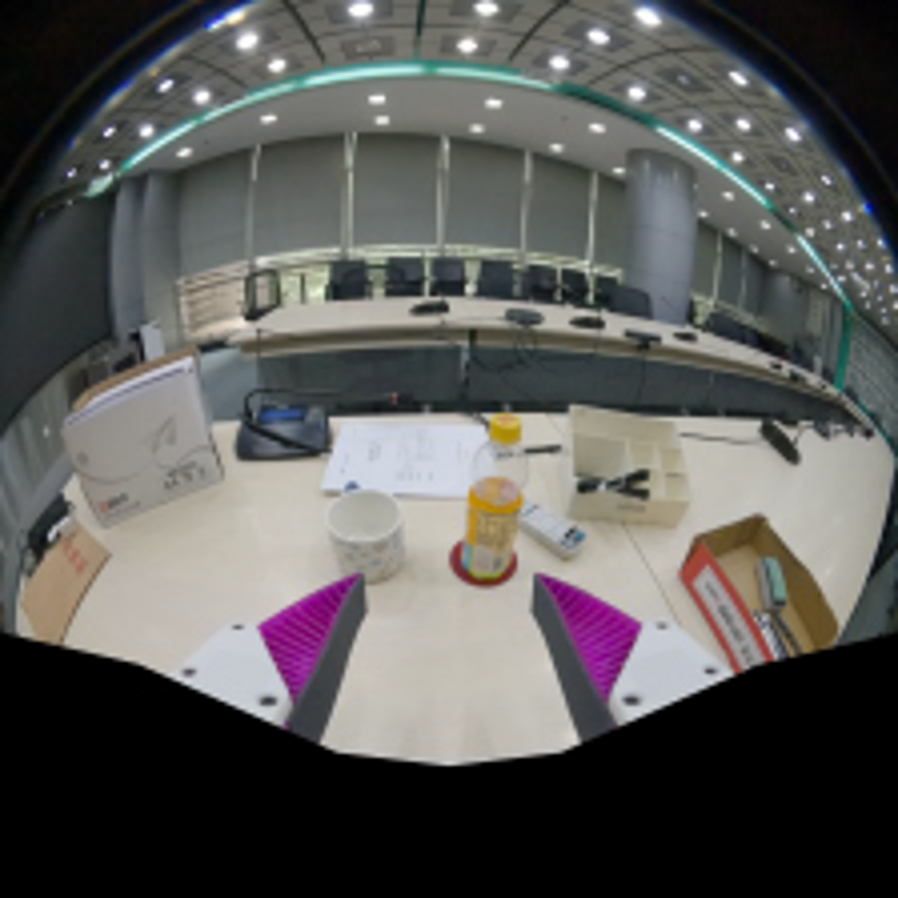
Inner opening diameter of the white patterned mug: 87 mm
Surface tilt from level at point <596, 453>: 88 degrees
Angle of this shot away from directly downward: 58 degrees
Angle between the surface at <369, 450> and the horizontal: 2 degrees
